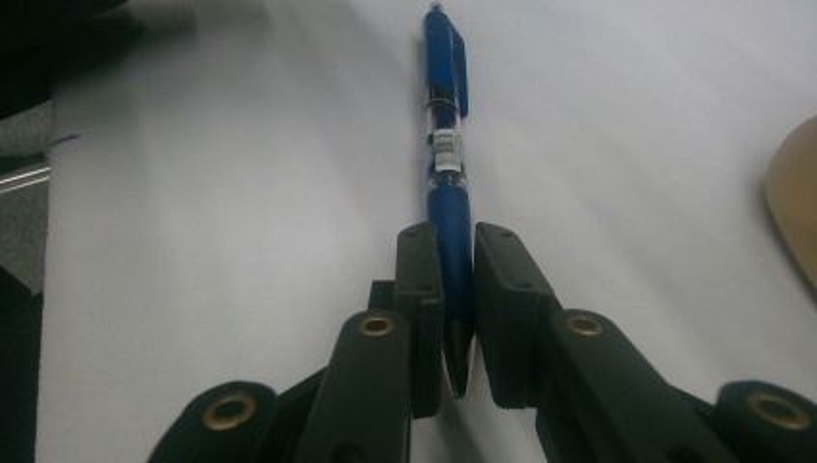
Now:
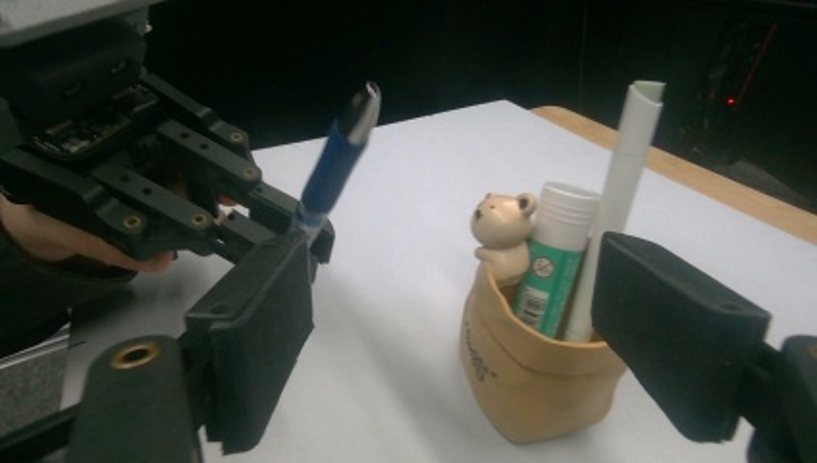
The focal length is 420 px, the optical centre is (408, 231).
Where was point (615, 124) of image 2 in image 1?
out of view
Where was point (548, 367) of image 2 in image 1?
out of view
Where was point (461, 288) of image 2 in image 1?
[725, 93]
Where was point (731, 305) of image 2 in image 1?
on the gripper
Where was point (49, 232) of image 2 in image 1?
out of view
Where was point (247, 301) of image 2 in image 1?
on the gripper
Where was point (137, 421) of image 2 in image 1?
on the gripper
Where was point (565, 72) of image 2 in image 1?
out of view
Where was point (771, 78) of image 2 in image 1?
out of view
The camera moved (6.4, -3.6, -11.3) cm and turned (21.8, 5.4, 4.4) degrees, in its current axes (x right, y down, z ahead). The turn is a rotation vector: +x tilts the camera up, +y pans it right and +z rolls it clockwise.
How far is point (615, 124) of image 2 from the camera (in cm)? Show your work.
Same point in image 1: out of view, so can't triangulate
Depth ≈ 132.6 cm
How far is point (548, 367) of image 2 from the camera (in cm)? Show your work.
Same point in image 1: out of view, so can't triangulate
Depth ≈ 16.1 cm
